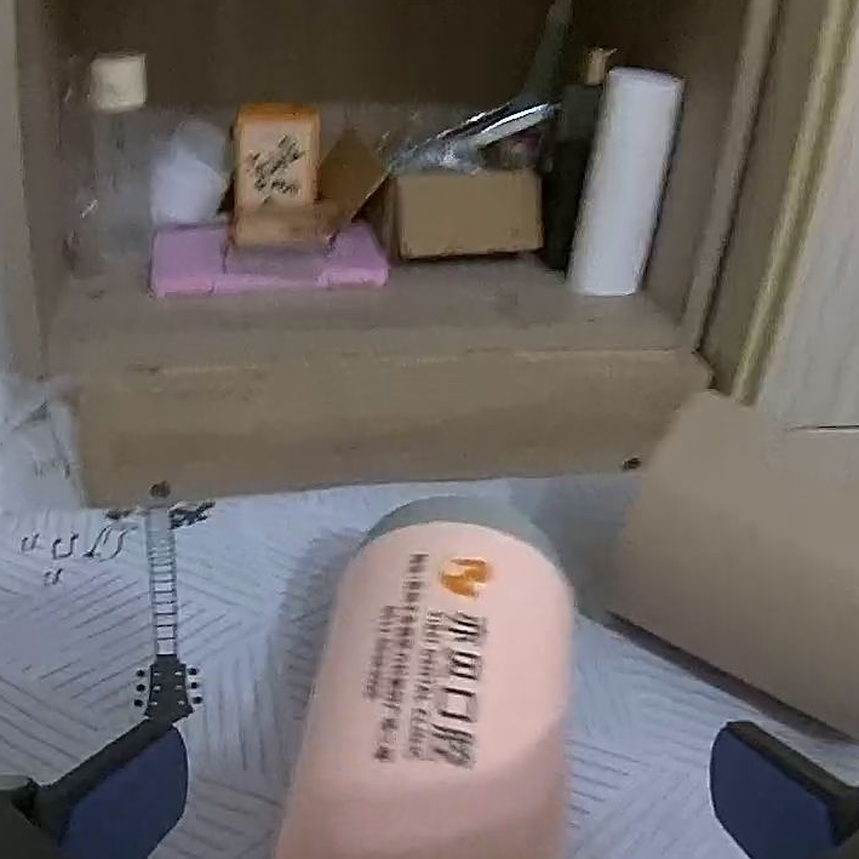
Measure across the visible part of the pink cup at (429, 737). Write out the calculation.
True span ~ 5.6 cm
Edge pixels: (302, 729), (566, 746)
Apparent span = sqrt((566 - 302)**2 + (746 - 729)**2) = 265 px
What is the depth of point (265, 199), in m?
0.695
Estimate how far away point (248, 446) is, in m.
0.601
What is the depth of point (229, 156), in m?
0.691
